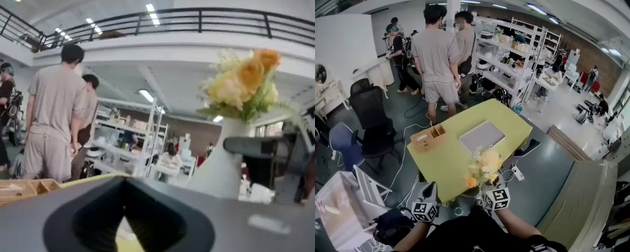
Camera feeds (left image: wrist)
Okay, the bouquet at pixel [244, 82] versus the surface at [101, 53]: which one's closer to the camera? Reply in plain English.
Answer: Pretty sure it's the bouquet at pixel [244, 82].
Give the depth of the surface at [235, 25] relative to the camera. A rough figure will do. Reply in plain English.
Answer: I'd say 2.2 m.
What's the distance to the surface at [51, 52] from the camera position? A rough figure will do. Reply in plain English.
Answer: Close to 2.9 m.
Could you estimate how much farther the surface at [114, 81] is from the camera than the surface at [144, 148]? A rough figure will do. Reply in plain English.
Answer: Something like 2.6 m.
